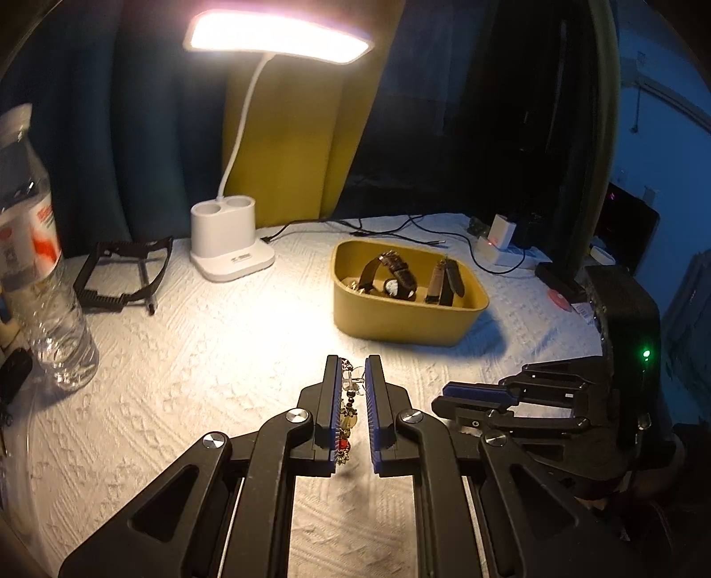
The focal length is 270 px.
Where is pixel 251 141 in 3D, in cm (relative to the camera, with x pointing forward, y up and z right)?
(33.4, 21.6, -14.5)

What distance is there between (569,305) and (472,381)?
0.324 metres

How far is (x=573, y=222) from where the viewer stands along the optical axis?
0.735 metres

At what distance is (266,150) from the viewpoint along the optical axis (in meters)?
0.351

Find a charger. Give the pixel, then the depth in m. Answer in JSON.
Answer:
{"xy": [500, 240], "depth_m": 0.465}

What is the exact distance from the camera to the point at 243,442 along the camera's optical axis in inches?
2.73

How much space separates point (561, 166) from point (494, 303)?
0.830 meters

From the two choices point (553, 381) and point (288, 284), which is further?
point (288, 284)

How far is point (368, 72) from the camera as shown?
0.315 m

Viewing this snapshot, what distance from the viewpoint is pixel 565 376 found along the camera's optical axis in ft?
0.480

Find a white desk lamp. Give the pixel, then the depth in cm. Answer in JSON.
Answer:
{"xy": [231, 254], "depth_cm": 32.9}

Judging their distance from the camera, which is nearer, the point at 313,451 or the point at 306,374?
the point at 313,451

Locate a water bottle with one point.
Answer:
(40, 285)

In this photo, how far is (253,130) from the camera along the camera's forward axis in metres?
0.324

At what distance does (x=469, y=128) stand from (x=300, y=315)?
804 mm

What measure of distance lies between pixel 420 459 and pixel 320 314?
0.755 feet

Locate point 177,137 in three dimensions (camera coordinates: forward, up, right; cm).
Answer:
(27.8, 21.3, -24.2)

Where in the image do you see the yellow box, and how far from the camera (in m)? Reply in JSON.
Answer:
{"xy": [400, 327], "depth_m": 0.252}

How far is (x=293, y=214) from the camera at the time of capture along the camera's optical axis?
0.447m

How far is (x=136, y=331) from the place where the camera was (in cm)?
20.4

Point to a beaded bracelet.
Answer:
(348, 416)

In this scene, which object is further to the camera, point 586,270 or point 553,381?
point 586,270
